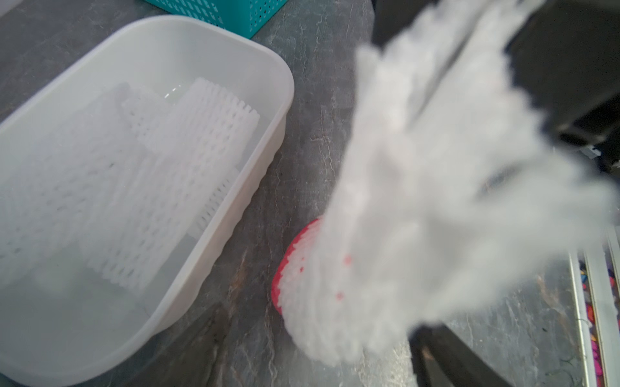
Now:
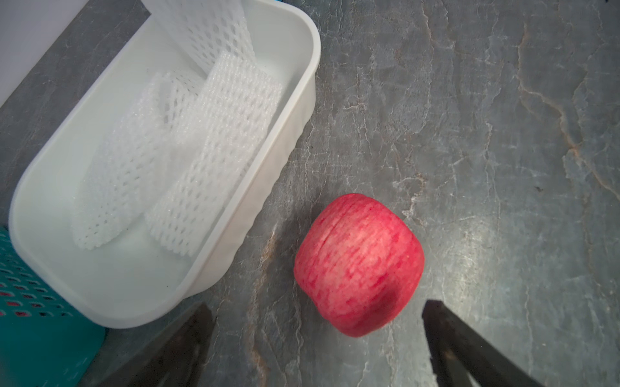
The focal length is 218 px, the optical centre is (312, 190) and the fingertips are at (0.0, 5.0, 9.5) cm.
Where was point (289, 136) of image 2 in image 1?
[264, 162]
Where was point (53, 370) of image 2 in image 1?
out of view
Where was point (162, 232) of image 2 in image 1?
[106, 261]
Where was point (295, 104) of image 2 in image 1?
[271, 134]
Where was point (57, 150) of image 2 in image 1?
out of view
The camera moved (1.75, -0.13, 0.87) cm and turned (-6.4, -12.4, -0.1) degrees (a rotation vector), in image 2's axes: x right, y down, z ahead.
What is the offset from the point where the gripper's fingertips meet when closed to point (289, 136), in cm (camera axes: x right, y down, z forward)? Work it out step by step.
Match in image 1: (264, 162)
Lens distortion: small
With the camera's turn undone = (264, 162) rotated by (6.4, 12.4, 0.1) degrees = (312, 138)
Parallax in x = 312 - 289 = 23 px
Pixels from centre = 312 - 312 = 0 px
Depth = (focal length * move right - pixels from centre * move ahead) / parallax = (218 * 1.75 - 0 * 0.87) / 23 = (381.5 - 0) / 23 = 381.5 / 23 = 16.6 cm
Right of the camera ~ -1.7 cm
Down from the camera ~ -3.9 cm
Offset = (right, down, depth) - fingertips = (-1.7, -3.9, 16.6) - (0.0, 5.0, 9.5) = (-1.7, -8.9, 7.1) cm
Would the fingertips close on that exact spot? no
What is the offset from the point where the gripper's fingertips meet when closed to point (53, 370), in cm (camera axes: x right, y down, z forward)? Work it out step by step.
Match in image 1: out of view, so can't triangulate
Depth ~ 15.0 cm
Right of the camera ~ -17.9 cm
Down from the camera ~ 11.6 cm
Offset = (right, down, depth) - fingertips = (-17.9, 11.6, 15.0) - (0.0, 5.0, 9.5) = (-17.9, 6.6, 5.5) cm
Would the fingertips close on that exact spot? no
